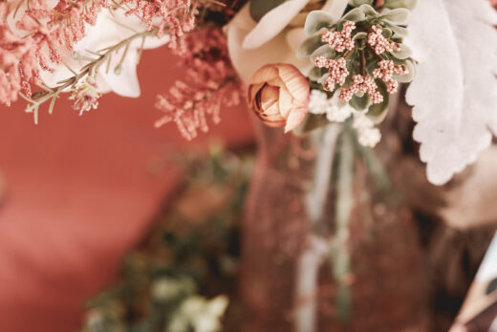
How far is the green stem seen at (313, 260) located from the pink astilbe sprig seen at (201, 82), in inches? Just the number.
7.0

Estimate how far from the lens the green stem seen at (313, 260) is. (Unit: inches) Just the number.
25.9

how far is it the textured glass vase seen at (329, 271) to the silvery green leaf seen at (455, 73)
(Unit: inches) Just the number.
8.0

